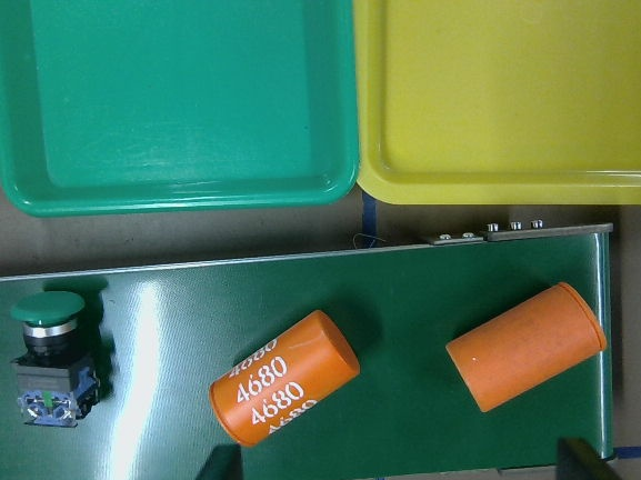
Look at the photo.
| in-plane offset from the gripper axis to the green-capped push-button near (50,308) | 0.202 m to the left and 0.018 m up |
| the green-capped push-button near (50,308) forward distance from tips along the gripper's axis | 0.159 m |
